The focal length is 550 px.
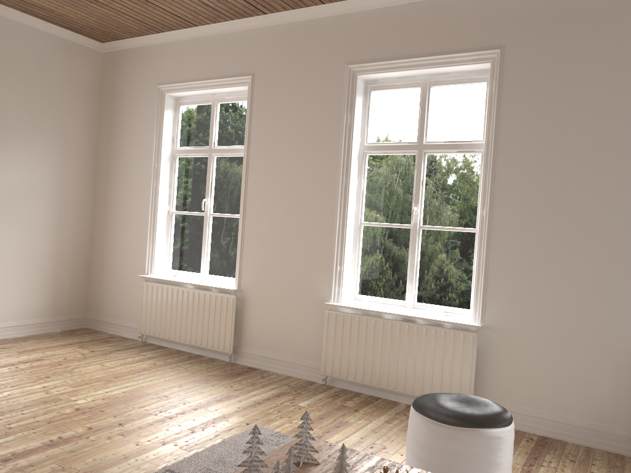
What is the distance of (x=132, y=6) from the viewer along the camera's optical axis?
479cm

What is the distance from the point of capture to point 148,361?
15.7ft

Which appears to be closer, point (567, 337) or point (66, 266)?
point (567, 337)

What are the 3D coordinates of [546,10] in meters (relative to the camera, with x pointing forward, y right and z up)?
(3.66, 1.55, 1.52)

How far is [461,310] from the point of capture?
4.10 meters

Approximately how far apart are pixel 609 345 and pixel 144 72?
4853mm

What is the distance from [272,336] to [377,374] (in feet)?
3.43

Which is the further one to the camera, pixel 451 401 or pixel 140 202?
pixel 140 202

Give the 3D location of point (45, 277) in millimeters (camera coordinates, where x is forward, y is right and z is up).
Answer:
(5572, -2755, -418)

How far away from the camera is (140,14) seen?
496 cm

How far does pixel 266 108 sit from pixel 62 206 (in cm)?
250

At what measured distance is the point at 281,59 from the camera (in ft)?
15.6

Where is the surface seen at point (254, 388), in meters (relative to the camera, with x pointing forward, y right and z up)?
(4.20, -0.47, -1.17)

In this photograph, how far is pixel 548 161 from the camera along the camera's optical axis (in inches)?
143

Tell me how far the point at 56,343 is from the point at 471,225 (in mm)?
3933

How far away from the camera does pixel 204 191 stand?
215 inches

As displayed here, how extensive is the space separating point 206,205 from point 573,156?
332 centimetres

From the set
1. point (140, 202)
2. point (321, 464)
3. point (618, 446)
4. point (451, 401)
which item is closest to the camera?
point (321, 464)

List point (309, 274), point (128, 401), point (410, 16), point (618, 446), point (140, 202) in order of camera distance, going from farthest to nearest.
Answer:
point (140, 202) → point (309, 274) → point (410, 16) → point (128, 401) → point (618, 446)

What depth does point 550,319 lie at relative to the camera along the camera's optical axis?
3.60 m

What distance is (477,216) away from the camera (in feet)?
13.3

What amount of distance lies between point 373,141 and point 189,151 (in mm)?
2028

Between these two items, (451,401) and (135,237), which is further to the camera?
(135,237)
